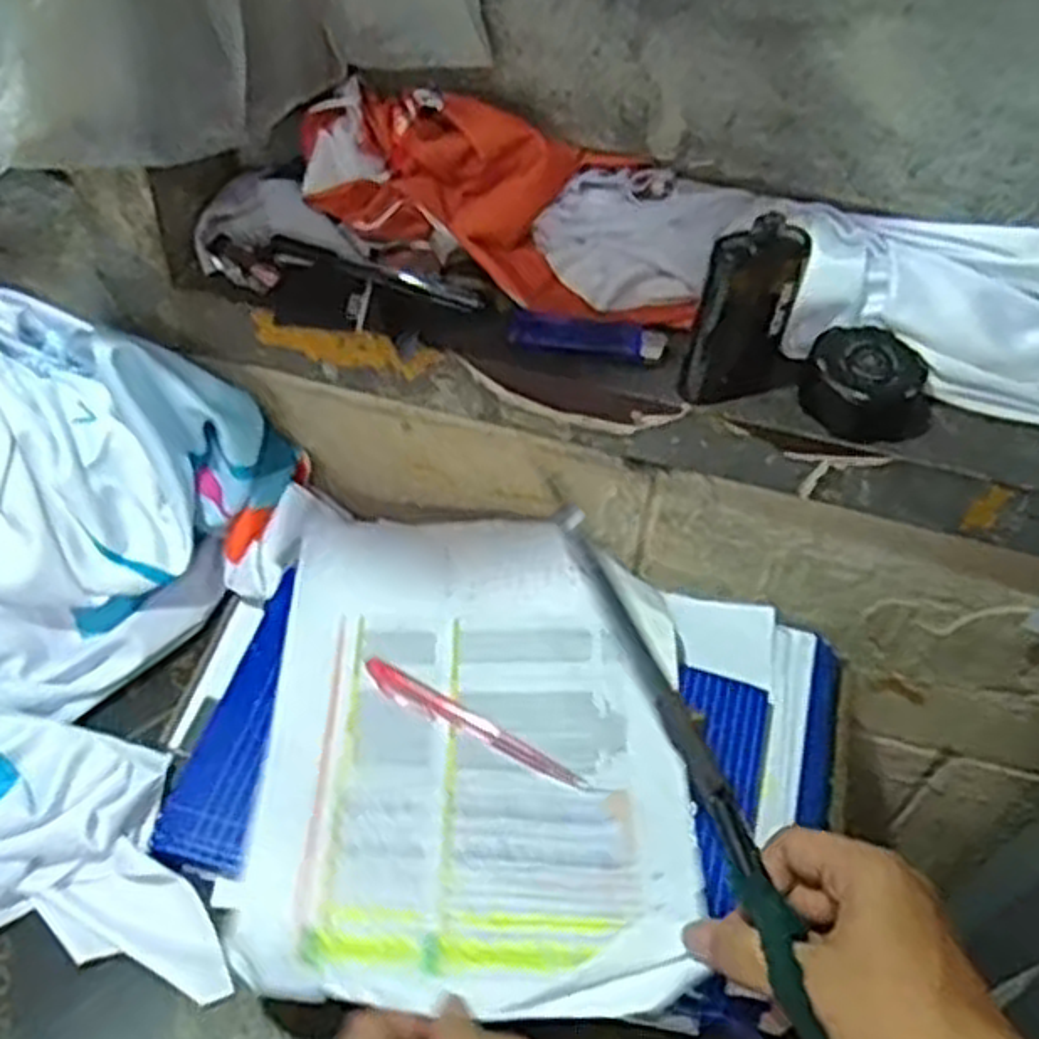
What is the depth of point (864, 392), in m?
0.512
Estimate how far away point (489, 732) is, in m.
0.564
